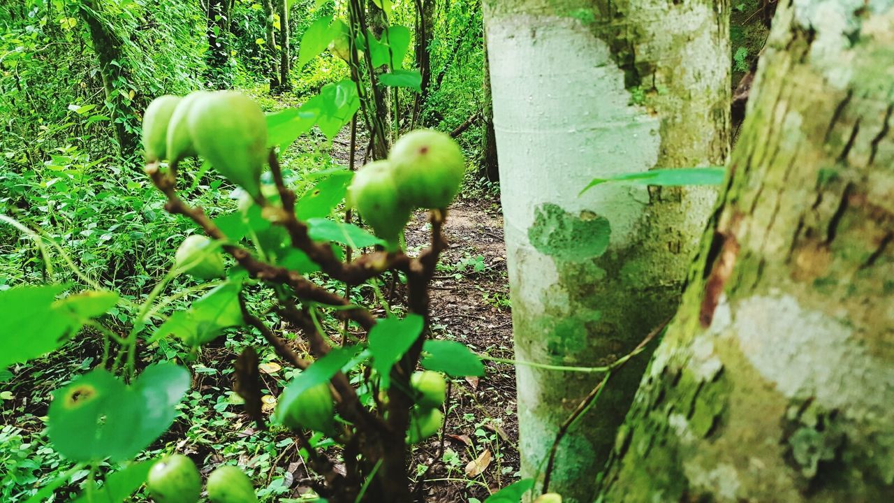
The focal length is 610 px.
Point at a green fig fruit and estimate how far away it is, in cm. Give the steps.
Pixel: (230, 137)
Endpoints: (208, 94), (258, 194)
Size in pixels = sqrt((258 - 208)^2 + (194 - 94)^2) = 112 px
Actual size: about 4.4 cm
Distance from the camera = focal length * actual size / size in pixels = 610 * 4.4 / 112 = 24.0 cm
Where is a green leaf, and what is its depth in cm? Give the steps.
Pixel: (668, 177)
Endpoints: (580, 191), (725, 174)
Size in pixels = sqrt((725 - 580)^2 + (191 - 174)^2) = 146 px
Actual size: about 6.8 cm
Distance from the camera = focal length * actual size / size in pixels = 610 * 6.8 / 146 = 28.4 cm
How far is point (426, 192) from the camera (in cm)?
24.6
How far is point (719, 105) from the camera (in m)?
0.372
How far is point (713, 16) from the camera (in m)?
0.363
